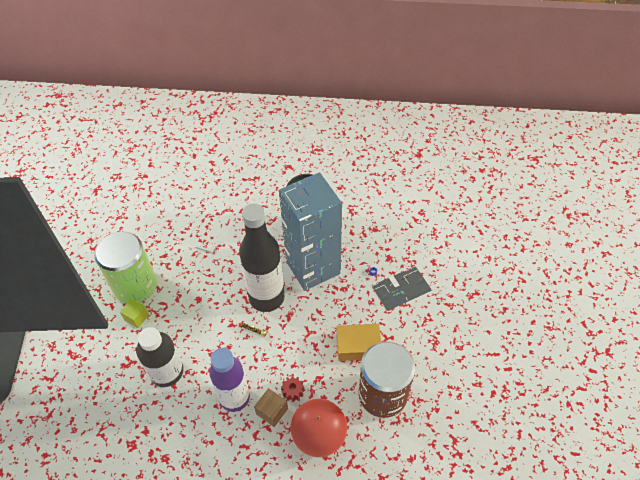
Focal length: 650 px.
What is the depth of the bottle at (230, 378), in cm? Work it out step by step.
Real size: about 4.4 cm
Endpoints: (213, 384), (244, 374)
Size in pixels = sqrt((244 - 213)^2 + (384 - 374)^2) = 33 px
Distance = focal length * real size / size in pixels = 650 * 4.4 / 33 = 86.7 cm
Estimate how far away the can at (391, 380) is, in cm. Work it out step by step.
Real size: about 6.8 cm
Endpoints: (360, 373), (410, 385)
Size in pixels = sqrt((410 - 360)^2 + (385 - 373)^2) = 51 px
Distance = focal length * real size / size in pixels = 650 * 6.8 / 51 = 86.7 cm
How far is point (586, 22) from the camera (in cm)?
117.7
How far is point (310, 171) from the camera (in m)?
1.236
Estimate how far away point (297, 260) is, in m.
1.039
